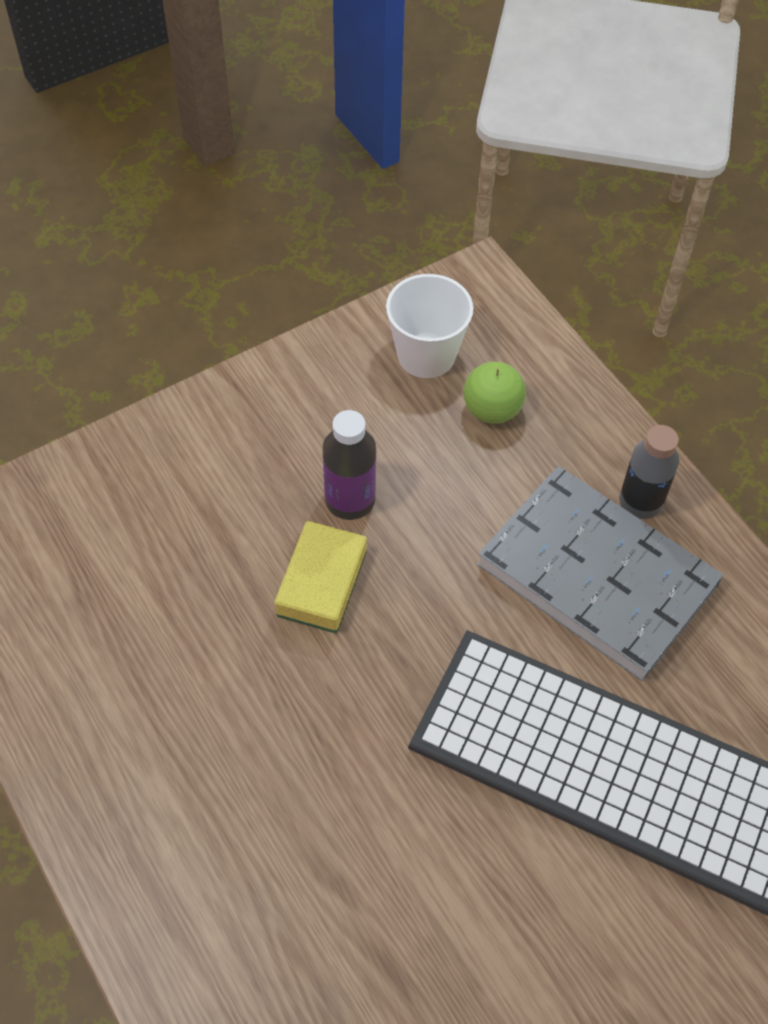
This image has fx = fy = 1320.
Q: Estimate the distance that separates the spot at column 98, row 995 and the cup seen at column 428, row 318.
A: 1.17 meters.
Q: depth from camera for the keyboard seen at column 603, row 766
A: 1.18 meters.
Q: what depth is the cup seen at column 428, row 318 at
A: 1.44 meters.
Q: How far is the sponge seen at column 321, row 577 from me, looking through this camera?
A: 1.26 meters.
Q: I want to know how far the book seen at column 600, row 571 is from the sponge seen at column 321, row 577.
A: 0.27 meters.
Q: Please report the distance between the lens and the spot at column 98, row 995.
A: 1.97 meters.
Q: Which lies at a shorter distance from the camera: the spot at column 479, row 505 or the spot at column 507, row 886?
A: The spot at column 507, row 886.
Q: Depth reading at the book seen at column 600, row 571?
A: 1.28 meters.
